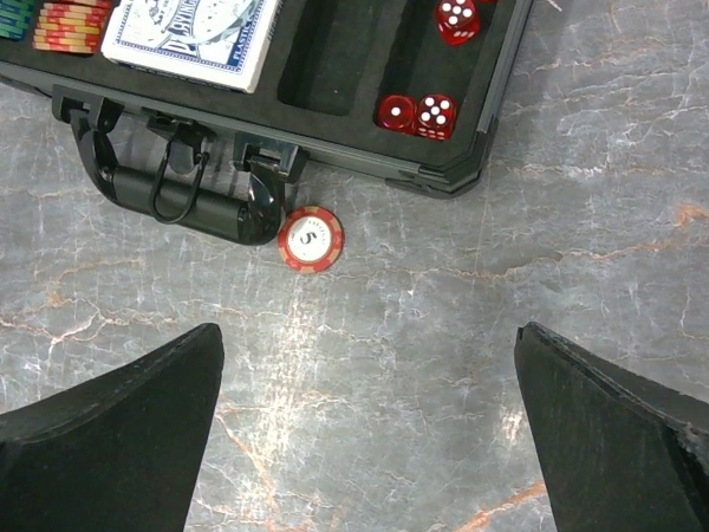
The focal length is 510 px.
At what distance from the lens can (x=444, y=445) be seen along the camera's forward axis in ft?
0.905

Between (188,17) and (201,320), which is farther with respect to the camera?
(201,320)

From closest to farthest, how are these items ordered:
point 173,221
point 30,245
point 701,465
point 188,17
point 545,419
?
point 701,465, point 545,419, point 188,17, point 173,221, point 30,245

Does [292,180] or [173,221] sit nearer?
[292,180]

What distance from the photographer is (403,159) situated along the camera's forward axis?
0.797 feet

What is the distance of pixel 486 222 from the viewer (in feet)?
0.927

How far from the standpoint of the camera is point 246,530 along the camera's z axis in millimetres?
297

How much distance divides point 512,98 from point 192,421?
24.5 centimetres

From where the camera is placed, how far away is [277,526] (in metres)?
0.293

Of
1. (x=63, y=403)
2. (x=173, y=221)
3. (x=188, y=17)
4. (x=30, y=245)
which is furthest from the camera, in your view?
(x=30, y=245)

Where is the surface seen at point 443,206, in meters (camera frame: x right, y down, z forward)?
(0.051, -0.034, 0.289)

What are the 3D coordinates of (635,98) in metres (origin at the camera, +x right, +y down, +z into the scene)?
(0.152, -0.091, 0.271)

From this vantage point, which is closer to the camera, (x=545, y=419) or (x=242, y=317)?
(x=545, y=419)

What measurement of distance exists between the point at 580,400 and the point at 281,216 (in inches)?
8.36

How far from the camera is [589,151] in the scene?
0.274 m

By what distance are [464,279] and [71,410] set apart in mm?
226

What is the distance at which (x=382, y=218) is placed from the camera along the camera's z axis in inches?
11.69

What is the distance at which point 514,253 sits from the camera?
0.910 feet

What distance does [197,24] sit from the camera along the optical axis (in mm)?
266

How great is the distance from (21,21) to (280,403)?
0.268 m

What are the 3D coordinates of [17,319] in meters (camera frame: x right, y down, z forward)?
(-0.227, 0.036, 0.350)

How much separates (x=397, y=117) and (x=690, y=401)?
0.642 ft

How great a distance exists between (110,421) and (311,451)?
22.2 cm
